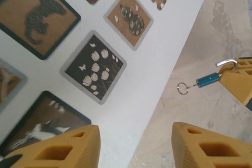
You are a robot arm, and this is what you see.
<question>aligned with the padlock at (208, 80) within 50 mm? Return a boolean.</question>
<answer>False</answer>
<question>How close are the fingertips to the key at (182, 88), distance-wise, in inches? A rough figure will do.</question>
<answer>About 10 in</answer>
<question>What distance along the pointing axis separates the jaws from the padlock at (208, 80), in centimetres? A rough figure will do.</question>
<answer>About 12 cm</answer>
